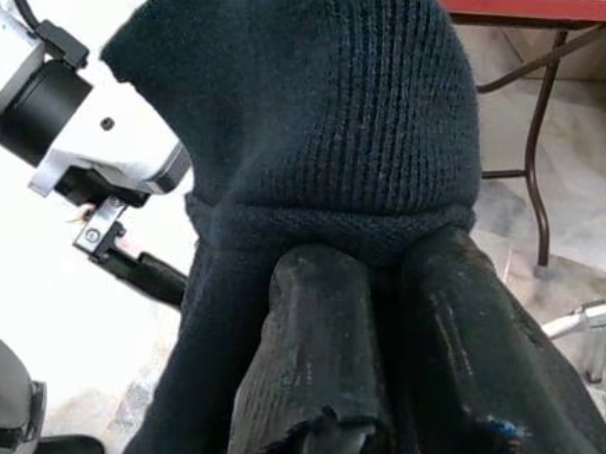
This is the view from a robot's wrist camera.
Point x=212, y=325 has a depth from the camera of 97 millimetres.
Point x=22, y=67 has a depth from the camera of 249 millimetres.
Point x=343, y=80 has a depth from the camera of 83 millimetres.
Point x=101, y=128 has a depth from the camera of 240 millimetres.
Point x=330, y=172 has a depth from the camera of 83 millimetres.
Point x=144, y=173 has a depth from the camera of 240 millimetres.
In camera coordinates, point x=605, y=393 has a depth of 1028 millimetres.
